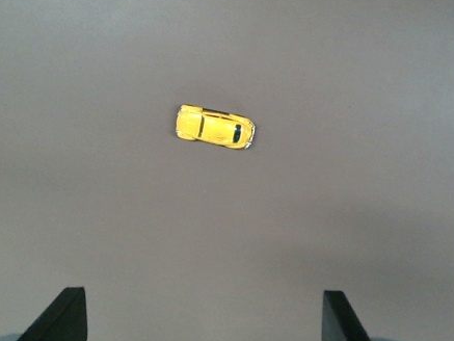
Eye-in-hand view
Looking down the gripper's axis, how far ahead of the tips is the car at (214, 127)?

Approximately 39.1 cm.

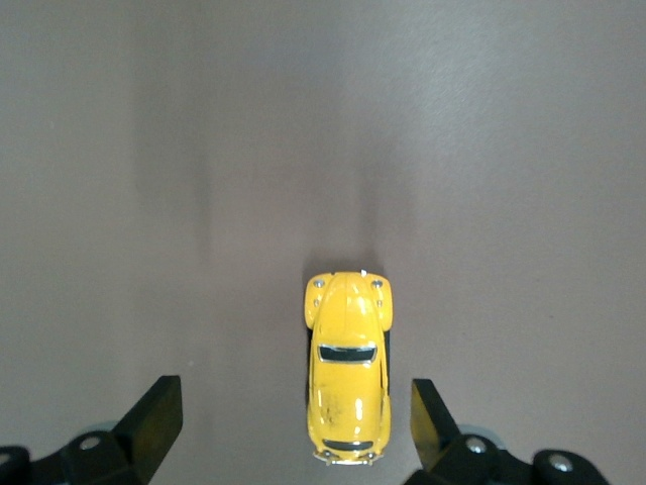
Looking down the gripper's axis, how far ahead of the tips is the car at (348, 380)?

Approximately 2.8 cm.

